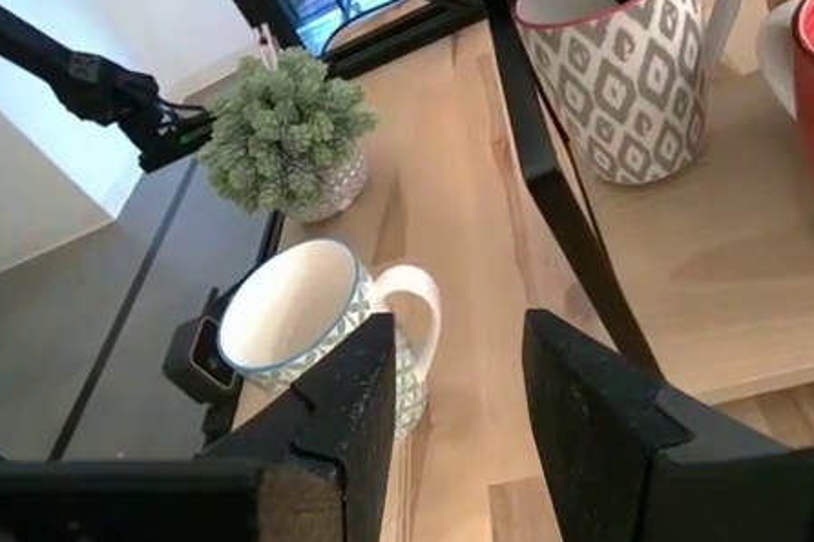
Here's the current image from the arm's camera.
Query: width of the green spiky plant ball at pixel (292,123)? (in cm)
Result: 10.4
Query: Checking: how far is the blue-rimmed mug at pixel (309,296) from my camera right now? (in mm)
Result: 339
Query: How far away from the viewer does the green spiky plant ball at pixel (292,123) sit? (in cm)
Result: 45.7
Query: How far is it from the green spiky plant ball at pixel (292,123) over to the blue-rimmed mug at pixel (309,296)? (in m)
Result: 0.172
